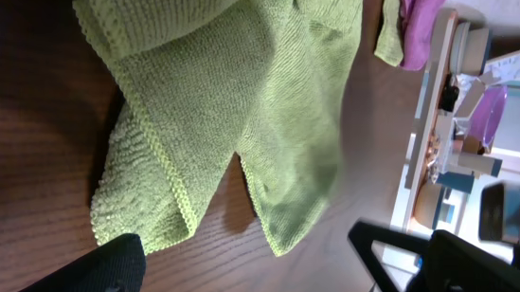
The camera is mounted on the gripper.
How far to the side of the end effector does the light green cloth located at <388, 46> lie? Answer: 5.8 inches to the right
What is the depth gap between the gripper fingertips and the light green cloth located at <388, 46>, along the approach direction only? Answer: 14.0 inches
